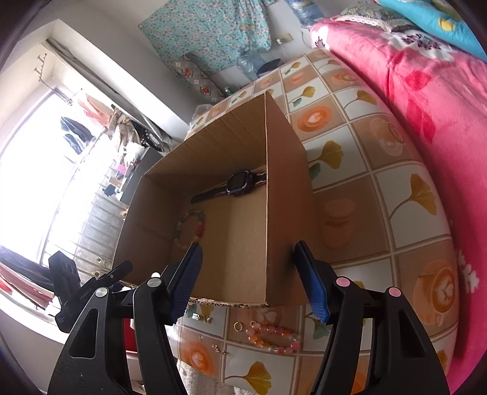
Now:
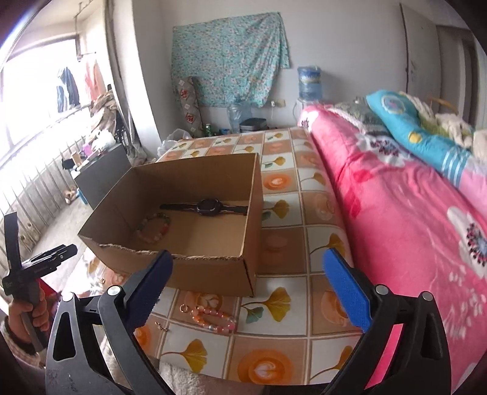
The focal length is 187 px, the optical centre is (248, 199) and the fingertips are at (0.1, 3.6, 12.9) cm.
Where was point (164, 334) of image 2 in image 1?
[224, 358]
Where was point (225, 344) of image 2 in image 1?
[291, 365]
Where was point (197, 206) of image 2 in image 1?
[226, 188]
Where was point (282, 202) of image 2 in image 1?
[330, 144]
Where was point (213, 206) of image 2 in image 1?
[244, 181]
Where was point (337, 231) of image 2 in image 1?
[416, 169]
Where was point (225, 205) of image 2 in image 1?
[259, 174]
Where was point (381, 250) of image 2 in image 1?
[479, 190]
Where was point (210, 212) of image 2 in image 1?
[242, 190]
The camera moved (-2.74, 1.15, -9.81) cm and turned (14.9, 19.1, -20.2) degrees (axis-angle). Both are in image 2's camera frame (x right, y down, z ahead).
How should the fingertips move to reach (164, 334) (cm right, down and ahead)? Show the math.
Match in image 1: (224, 358)
Lens distortion: too large to triangulate
Depth by eye ≈ 17.8 cm
Right of the camera ≈ -11.0 cm
Down from the camera ≈ 17.8 cm
From the fingertips = (right, down, depth) − fingertips = (-11.0, 17.8, 17.8) − (0.1, 3.6, 12.9) = (-11.1, 14.2, 4.9) cm
If I closed now, would that point be between the fingertips? no
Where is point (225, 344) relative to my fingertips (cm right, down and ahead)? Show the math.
Match in image 1: (291, 365)
Lens distortion: too large to triangulate
Depth by eye ≈ 17.0 cm
Right of the camera ≈ -2.7 cm
Down from the camera ≈ 17.1 cm
From the fingertips = (right, down, depth) − fingertips = (-2.7, 17.1, 17.0) − (0.1, 3.6, 12.9) = (-2.8, 13.5, 4.1) cm
If I closed now, would that point be between the fingertips? no
